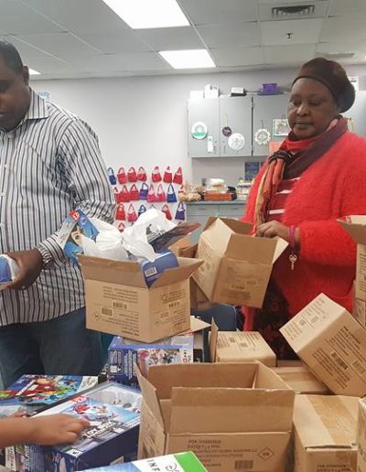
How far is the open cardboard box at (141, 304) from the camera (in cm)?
129.3
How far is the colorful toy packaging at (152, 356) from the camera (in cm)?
130.4
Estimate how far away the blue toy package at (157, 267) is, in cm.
122.9
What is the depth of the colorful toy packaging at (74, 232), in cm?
135.0
